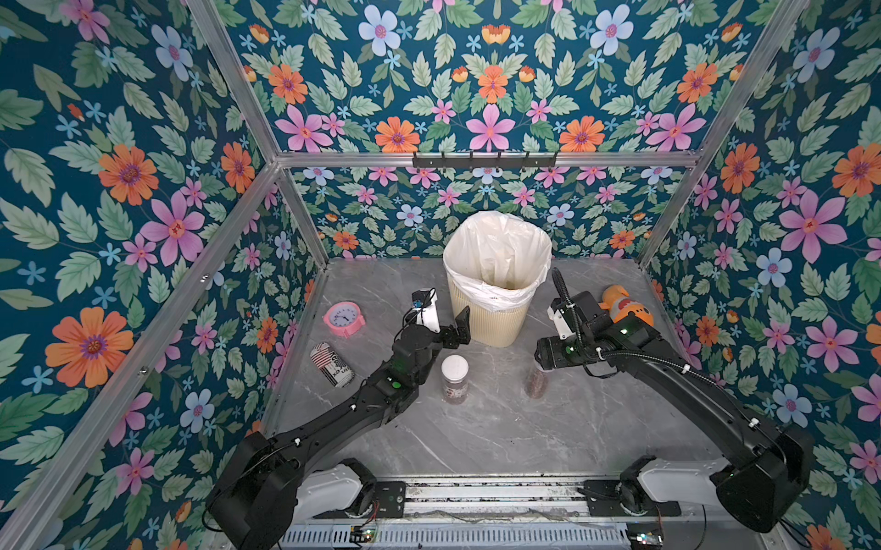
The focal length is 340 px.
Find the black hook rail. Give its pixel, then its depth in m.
(443, 162), 0.938 m
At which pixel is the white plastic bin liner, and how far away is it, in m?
(502, 259), 0.987 m
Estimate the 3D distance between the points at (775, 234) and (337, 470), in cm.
103.9
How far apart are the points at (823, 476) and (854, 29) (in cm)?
82.4
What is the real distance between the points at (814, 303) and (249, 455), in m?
1.009
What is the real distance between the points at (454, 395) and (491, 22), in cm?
84.3
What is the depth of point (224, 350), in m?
0.792
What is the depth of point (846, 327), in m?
0.610
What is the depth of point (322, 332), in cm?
104.1
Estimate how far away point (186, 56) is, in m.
0.673
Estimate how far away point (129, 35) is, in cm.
56.5
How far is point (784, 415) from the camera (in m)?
0.731
